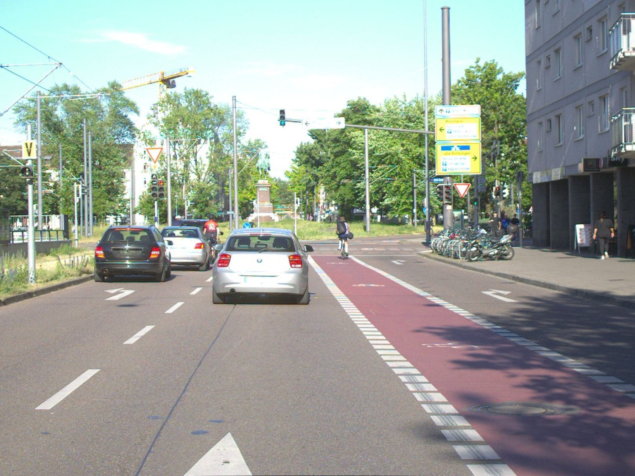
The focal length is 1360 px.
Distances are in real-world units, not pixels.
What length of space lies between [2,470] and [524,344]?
10.6 metres

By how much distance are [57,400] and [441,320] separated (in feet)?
36.9

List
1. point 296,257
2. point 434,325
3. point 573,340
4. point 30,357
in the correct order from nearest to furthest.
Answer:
1. point 30,357
2. point 573,340
3. point 434,325
4. point 296,257

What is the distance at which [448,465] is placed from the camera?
8485mm

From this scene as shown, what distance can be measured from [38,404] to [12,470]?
3.10m

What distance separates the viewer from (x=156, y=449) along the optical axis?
29.7 ft

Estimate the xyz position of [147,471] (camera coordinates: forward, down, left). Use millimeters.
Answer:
(8269, 1411, 1031)

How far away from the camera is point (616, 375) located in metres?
14.0

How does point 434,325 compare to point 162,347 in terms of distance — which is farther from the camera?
point 434,325

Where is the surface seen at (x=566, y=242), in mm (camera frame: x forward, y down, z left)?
(60541, 181, -11067)

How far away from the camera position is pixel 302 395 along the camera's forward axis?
12031mm

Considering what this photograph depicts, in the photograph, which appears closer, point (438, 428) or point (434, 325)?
point (438, 428)

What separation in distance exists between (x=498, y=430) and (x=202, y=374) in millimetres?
4367

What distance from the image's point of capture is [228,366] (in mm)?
14381

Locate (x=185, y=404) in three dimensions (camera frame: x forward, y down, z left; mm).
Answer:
(11293, 1370, 1100)

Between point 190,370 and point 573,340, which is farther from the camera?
point 573,340

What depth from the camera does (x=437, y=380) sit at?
13227 mm

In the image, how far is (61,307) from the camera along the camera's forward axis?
23.9 metres

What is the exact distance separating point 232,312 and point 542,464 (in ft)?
48.7

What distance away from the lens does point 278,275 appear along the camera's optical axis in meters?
23.8

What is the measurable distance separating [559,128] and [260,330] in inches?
1703

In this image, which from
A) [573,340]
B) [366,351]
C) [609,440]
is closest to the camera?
[609,440]

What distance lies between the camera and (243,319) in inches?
842
